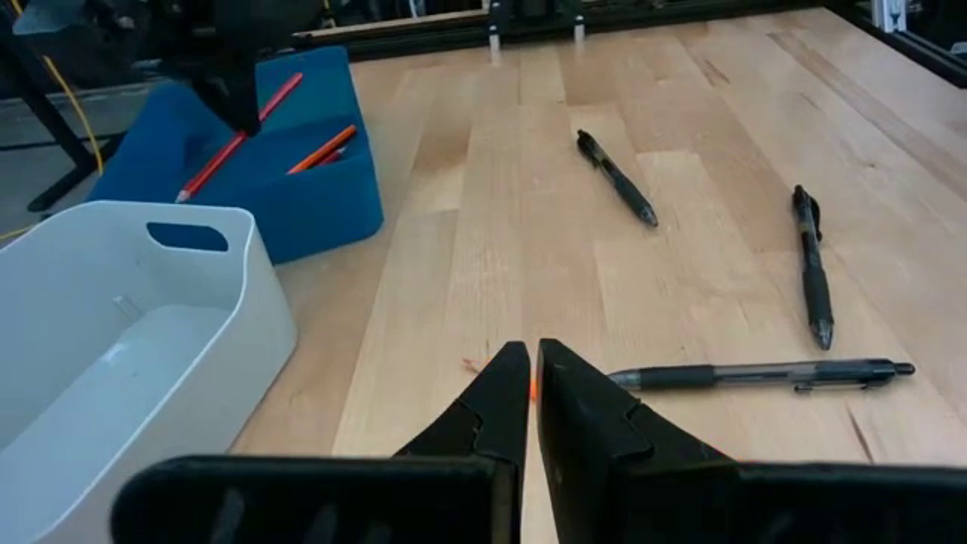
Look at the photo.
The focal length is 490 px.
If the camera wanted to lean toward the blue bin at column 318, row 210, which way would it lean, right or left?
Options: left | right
left
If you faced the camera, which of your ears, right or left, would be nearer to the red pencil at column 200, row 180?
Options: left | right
right
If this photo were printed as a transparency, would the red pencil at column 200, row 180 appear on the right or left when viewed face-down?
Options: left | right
right
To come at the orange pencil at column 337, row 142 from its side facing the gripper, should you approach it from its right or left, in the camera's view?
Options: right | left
right
